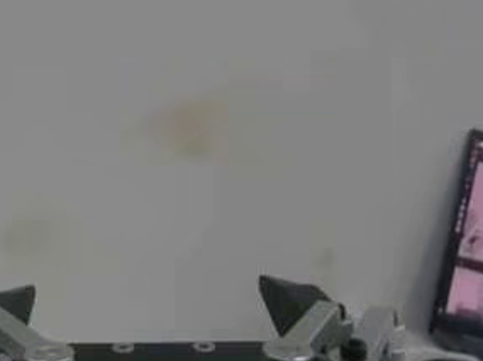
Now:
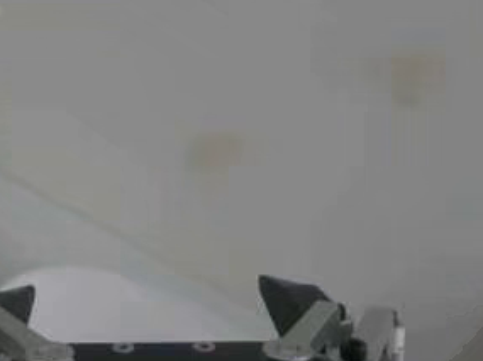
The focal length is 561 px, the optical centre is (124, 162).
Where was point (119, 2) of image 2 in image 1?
out of view
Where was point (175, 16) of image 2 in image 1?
out of view
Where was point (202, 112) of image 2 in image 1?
[8, 199]
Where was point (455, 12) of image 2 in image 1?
[216, 61]
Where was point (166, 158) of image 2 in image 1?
out of view
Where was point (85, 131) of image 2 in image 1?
out of view
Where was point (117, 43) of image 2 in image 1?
out of view
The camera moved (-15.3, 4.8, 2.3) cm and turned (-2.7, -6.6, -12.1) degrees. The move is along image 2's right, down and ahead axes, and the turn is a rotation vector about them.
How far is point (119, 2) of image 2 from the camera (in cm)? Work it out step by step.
Same point in image 1: out of view, so can't triangulate
Depth by eye: about 64.2 cm
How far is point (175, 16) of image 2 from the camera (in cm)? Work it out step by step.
Same point in image 1: out of view, so can't triangulate
Depth by eye: about 63.6 cm
